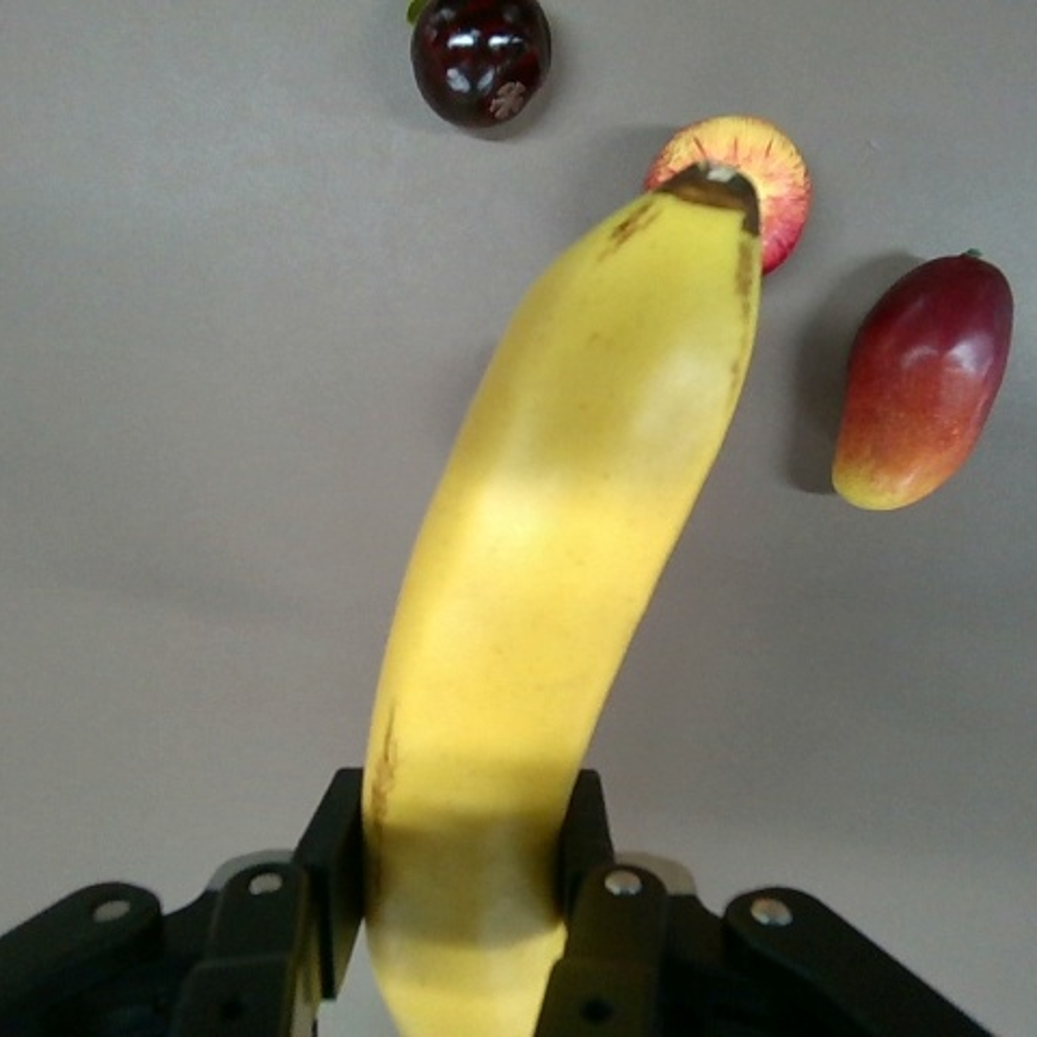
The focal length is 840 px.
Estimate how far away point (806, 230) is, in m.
0.41
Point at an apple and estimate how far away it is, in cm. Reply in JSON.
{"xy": [752, 145], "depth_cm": 33.8}
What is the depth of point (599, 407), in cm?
11.3
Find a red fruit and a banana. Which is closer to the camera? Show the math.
Red fruit: at (930, 355), depth: about 36.7 cm
Banana: at (599, 420), depth: about 11.4 cm
Comparison: 11.4 < 36.7
Answer: banana
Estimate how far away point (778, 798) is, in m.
0.50
